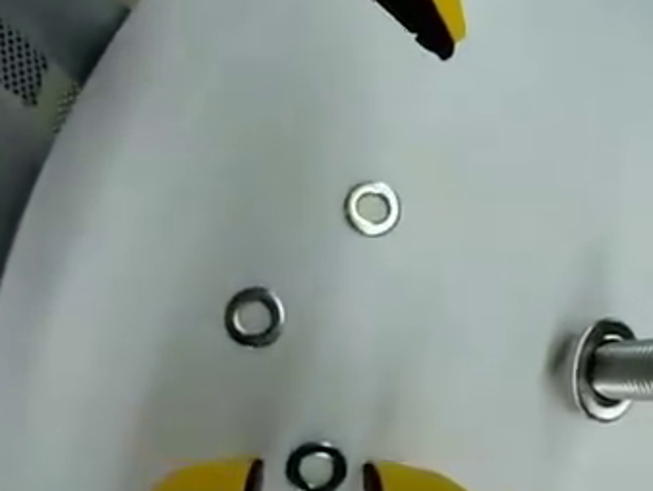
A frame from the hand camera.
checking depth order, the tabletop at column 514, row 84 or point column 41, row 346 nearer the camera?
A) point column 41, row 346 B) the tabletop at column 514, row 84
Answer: A
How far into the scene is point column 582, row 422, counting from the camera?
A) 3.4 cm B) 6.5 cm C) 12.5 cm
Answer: C
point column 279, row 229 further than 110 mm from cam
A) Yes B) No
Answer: A
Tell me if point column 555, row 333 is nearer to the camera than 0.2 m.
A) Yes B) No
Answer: A
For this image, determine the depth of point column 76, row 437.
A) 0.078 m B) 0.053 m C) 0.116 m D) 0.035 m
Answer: C
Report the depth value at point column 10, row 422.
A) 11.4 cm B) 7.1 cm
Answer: A
